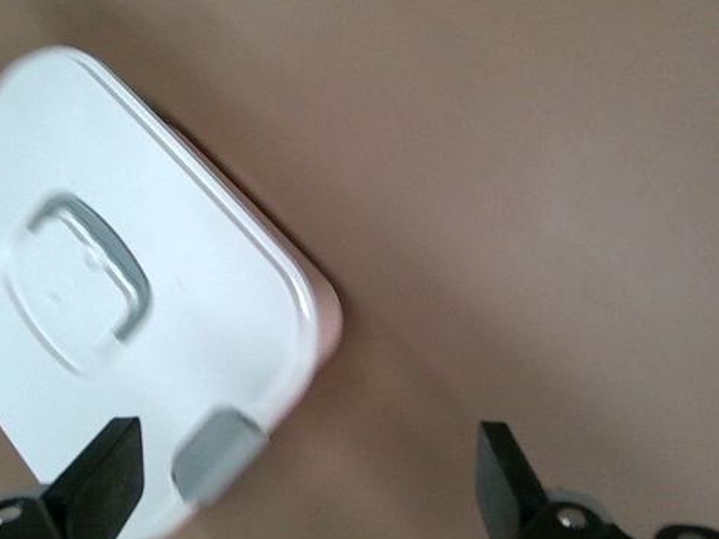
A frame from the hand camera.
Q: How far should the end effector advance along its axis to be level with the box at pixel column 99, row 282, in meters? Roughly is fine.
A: That'd be 0.22 m.
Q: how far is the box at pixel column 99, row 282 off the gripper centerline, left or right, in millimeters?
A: Something like 157 mm to the left.
